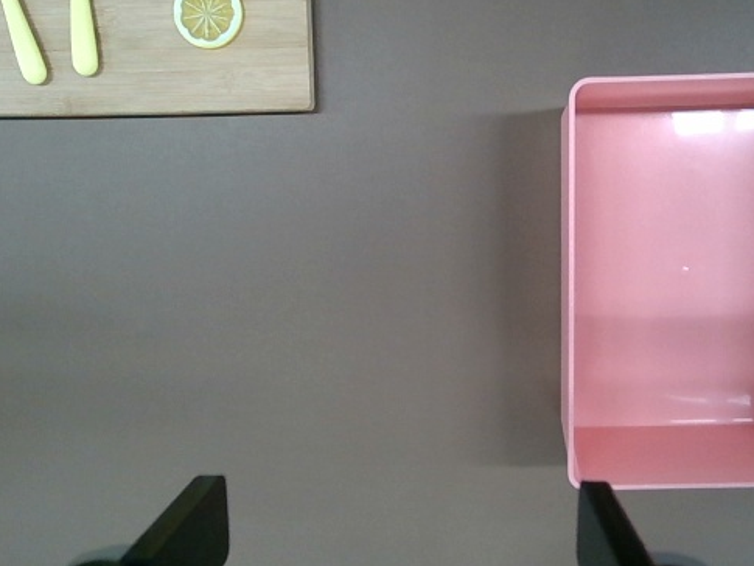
- jaw tip to the bin at pixel [569, 288] distance: 314 mm
